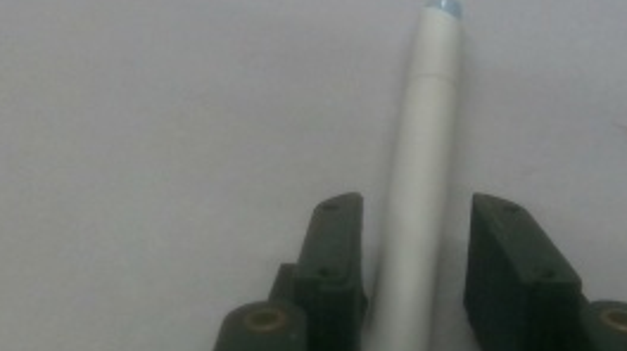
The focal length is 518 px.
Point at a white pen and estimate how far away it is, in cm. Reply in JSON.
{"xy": [426, 131], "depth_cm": 12.3}
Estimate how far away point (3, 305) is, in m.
0.11
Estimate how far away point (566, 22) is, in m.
0.14
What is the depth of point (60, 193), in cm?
12.0
